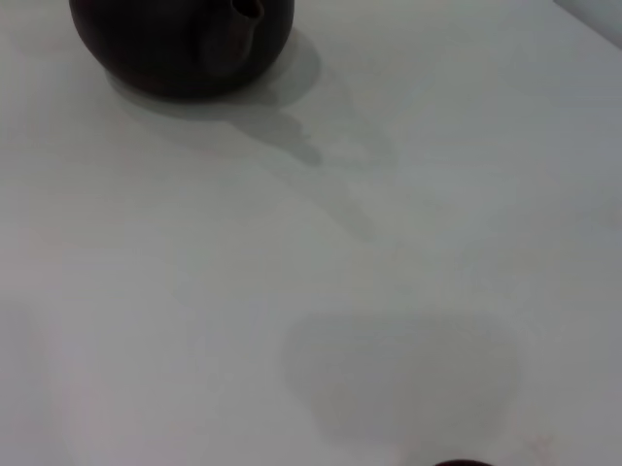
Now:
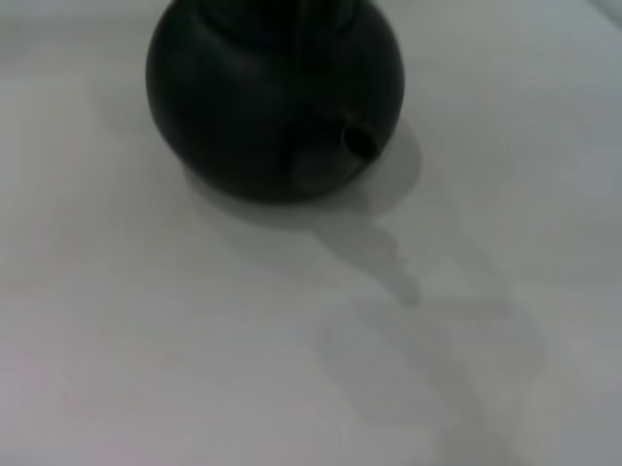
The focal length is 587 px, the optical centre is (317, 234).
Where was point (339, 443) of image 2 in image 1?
[257, 263]
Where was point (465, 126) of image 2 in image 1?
[358, 36]
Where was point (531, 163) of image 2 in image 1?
[414, 60]
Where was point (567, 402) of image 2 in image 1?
[440, 222]
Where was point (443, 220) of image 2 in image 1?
[340, 106]
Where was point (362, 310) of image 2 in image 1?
[273, 174]
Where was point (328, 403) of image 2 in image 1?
[247, 238]
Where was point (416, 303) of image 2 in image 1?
[318, 166]
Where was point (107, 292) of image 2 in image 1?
[50, 176]
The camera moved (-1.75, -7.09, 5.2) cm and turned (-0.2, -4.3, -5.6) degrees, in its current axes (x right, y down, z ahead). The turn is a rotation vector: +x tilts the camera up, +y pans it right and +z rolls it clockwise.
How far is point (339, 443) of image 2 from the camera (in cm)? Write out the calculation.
In image 1: (257, 263)
Lens distortion: small
Without the rotation = (257, 263) rotated by (0.2, 4.3, 5.6) degrees = (299, 257)
Shift in y = 257 - 443 = -186 px
Pixels from centre = 257 - 234 = 23 px
Depth = (focal length · move down - pixels from centre · move ahead) / shift = (587 · (-7.09) - 23 · 5.2) / (-186) = (-4161.83 - 119.6) / (-186) = -4281.43 / (-186) = 23.0 cm
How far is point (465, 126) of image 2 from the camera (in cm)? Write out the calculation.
In image 1: (358, 36)
Lens distortion: small
Without the rotation = (358, 36) rotated by (0.2, 4.3, 5.6) degrees = (422, 39)
Shift in y = 39 - 126 = -87 px
Pixels from centre = 39 - 234 = -195 px
Depth = (focal length · move down - pixels from centre · move ahead) / shift = (587 · (-7.09) - (-195) · 5.2) / (-87) = (-4161.83 - (-1014)) / (-87) = -3147.83 / (-87) = 36.2 cm
